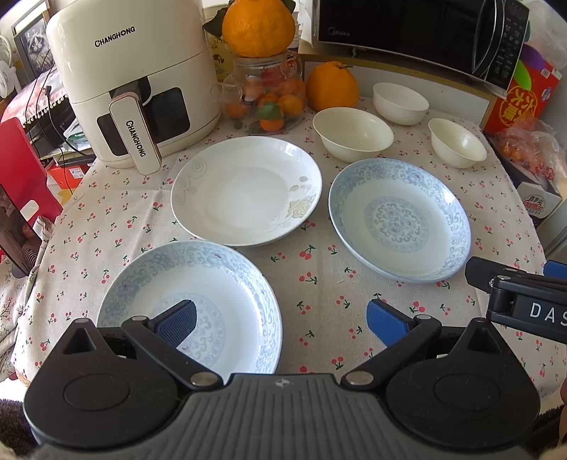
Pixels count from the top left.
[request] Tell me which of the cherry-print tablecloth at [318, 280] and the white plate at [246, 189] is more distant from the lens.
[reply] The white plate is the more distant one.
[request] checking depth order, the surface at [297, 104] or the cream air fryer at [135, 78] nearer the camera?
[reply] The cream air fryer at [135, 78] is closest.
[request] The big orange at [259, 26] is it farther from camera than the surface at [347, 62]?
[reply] no
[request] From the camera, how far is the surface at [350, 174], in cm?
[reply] Somewhere near 31.1 cm.
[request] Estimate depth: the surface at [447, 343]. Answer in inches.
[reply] Approximately 3.2 in.
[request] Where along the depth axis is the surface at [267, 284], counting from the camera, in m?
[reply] Maybe 0.221 m.
